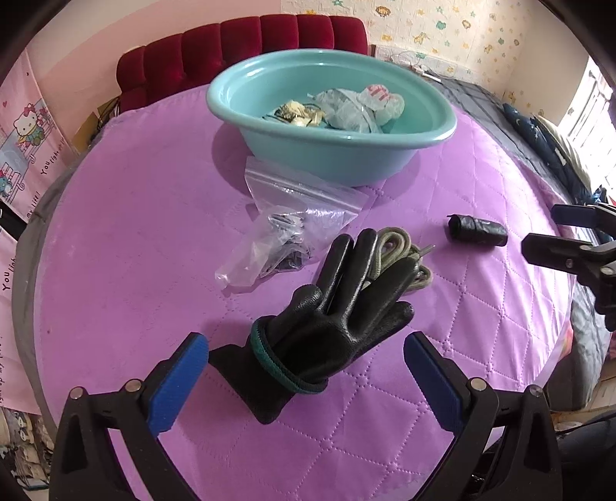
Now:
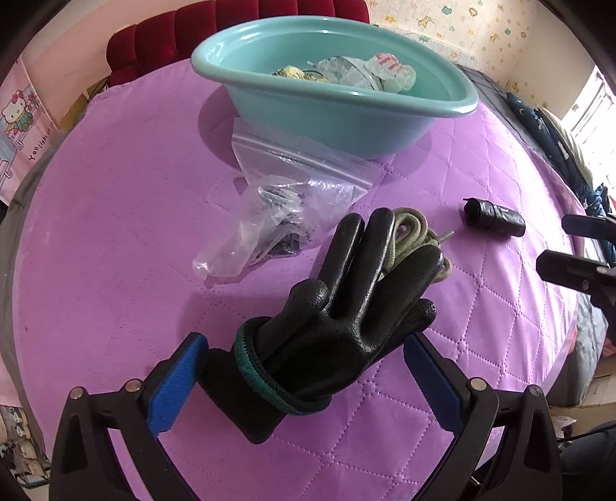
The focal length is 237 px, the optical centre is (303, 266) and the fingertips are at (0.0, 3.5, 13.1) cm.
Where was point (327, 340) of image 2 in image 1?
[321, 331]
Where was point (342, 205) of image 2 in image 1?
[334, 228]
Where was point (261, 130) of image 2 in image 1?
[269, 165]
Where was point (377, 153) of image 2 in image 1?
[368, 180]
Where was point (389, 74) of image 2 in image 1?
[379, 105]
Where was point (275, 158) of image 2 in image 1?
[280, 190]
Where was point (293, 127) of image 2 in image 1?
[296, 163]
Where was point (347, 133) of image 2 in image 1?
[340, 167]
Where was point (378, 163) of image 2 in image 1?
[370, 188]
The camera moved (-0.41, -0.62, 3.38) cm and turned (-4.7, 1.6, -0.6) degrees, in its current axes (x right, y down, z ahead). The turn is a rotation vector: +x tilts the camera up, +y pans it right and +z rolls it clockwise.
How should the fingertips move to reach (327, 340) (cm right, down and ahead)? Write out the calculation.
Same point in image 1: (321, 331)
Lens distortion: small
With the camera's turn undone = (321, 331) rotated by (4.7, -1.6, 0.6) degrees = (314, 311)
Shift in y = 311 - 340 = -29 px
Pixels from centre = 311 - 266 = 45 px
Depth = (focal length * move down - pixels from centre * move ahead) / shift = (237 * (-0.62) - 45 * 3.38) / (-29) = (-146.94 - 152.1) / (-29) = -299.04 / (-29) = 10.3 cm
Right of the camera = (x - centre x) * depth / focal length = (327 - 303) * 10.3 / 237 = 1.0 cm
Down from the camera = (y - centre y) * depth / focal length = (340 - 266) * 10.3 / 237 = 3.2 cm
Offset = (right, down, depth) - fingertips = (1.0, 3.2, 10.3) - (0.0, 3.5, 13.1) = (1.0, -0.3, -2.8) cm
If I closed now, would that point be between the fingertips? maybe
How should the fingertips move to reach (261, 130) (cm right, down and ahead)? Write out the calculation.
Same point in image 1: (269, 165)
Lens distortion: too large to triangulate
Estimated depth ~ 14.4 cm
Right of the camera ~ -2.9 cm
Down from the camera ~ -9.5 cm
Offset = (right, down, depth) - fingertips = (-2.9, -9.5, 14.4) - (0.0, 3.5, 13.1) = (-2.9, -13.0, 1.3) cm
If I closed now, would that point be between the fingertips? no
